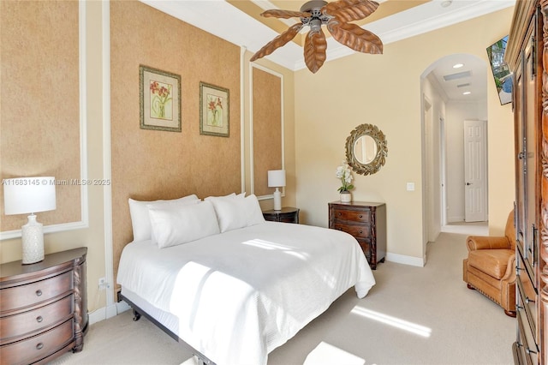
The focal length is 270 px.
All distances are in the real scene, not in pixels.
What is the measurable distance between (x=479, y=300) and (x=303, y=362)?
2.06 m

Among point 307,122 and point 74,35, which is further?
point 307,122

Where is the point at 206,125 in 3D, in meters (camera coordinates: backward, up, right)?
(-3.57, 0.75, -0.88)

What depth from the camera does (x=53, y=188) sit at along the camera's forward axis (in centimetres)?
205

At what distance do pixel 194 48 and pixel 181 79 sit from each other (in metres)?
0.48

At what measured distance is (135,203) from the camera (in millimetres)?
2684

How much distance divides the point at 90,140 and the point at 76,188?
0.46m

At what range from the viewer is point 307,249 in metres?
2.30

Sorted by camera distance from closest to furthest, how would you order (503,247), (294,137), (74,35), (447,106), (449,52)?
(74,35) → (503,247) → (449,52) → (294,137) → (447,106)

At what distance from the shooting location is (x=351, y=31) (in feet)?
7.05

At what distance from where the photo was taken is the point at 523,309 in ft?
4.66

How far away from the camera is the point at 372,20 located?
364 centimetres

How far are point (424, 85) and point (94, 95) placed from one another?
436 centimetres

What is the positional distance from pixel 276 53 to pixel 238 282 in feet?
12.8

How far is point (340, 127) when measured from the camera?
4496mm

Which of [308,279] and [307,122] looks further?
[307,122]

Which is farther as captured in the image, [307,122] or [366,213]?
[307,122]

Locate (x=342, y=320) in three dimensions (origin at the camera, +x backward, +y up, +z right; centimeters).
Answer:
(-244, -124, 61)

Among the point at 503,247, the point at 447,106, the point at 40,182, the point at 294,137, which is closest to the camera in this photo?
the point at 40,182

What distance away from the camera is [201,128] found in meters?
3.51

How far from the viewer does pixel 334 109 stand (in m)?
4.55

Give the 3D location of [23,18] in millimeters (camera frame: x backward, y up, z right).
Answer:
(-2158, 1302, -1989)

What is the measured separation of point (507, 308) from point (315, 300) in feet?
5.93
